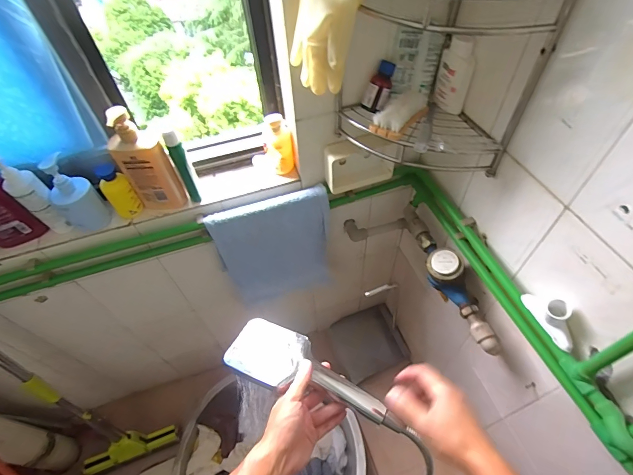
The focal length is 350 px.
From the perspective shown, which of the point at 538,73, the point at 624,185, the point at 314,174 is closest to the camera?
the point at 624,185

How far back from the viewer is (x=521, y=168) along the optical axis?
0.621m

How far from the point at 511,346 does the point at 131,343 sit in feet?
3.818

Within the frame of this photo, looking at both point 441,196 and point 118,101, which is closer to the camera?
point 118,101

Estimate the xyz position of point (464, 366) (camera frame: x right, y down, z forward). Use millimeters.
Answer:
(428, 375, 1019)

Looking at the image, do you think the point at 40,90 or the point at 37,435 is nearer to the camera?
the point at 40,90

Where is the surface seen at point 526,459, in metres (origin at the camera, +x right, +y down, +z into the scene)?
(0.502, 0.530, 0.840)

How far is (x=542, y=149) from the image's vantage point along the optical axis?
1.862ft

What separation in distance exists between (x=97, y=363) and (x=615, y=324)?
4.549ft

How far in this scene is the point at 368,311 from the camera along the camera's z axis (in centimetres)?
160.8

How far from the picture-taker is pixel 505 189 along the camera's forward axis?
0.677 meters

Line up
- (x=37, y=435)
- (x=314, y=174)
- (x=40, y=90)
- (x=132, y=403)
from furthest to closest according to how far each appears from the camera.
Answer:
1. (x=132, y=403)
2. (x=37, y=435)
3. (x=314, y=174)
4. (x=40, y=90)

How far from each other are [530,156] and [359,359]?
1.246 m

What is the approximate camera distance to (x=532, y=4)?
0.513 meters

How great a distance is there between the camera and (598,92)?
46.1 centimetres

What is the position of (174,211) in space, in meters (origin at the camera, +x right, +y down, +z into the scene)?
(-0.325, -0.059, 0.805)

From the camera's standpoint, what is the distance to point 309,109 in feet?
2.361

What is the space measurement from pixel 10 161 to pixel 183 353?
89.9 centimetres

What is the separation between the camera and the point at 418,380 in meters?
0.494

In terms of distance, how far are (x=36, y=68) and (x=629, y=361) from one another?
3.609ft

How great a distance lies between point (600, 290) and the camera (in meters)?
0.543

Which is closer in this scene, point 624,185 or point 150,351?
point 624,185

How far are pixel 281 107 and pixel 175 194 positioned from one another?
0.310 metres
